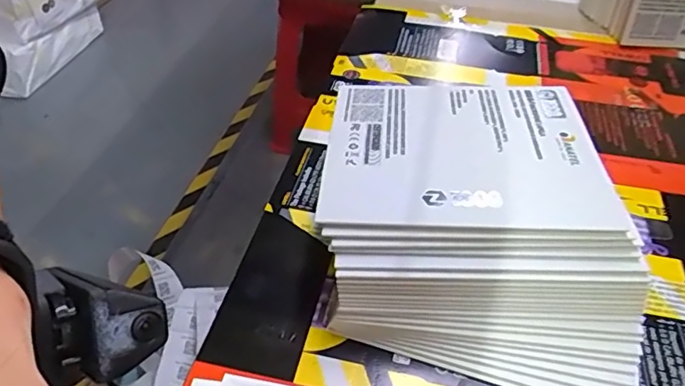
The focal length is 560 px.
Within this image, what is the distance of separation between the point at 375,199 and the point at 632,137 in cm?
20.9

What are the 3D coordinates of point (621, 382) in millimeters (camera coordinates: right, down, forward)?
(108, 74, 217)

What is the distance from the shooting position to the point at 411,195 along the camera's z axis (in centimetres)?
23.5

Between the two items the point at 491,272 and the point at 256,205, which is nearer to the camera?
the point at 491,272

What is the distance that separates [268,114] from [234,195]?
0.260 meters

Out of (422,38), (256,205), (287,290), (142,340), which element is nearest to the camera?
(142,340)

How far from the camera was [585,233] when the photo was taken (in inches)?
8.46

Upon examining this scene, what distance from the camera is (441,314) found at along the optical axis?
0.225m

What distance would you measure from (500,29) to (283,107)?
1.202 metres

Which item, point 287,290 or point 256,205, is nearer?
point 287,290

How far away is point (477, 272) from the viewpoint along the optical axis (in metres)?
0.220

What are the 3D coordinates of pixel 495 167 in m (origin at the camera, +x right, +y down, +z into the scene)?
(0.068, -0.011, 0.247)

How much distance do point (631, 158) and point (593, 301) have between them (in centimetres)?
14.9

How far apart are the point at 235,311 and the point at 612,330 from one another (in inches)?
6.14

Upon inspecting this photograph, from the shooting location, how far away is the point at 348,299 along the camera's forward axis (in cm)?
22.5

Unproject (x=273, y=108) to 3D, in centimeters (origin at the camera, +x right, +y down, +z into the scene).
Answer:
(-20.4, -24.8, 165.2)

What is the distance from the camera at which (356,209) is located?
0.228 m

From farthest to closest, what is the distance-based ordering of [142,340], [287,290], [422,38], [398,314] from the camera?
[422,38], [287,290], [398,314], [142,340]

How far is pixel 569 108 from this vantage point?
0.281m

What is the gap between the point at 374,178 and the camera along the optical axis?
0.811 ft

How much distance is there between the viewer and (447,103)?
295 mm

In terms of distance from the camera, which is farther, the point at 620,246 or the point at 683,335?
the point at 683,335
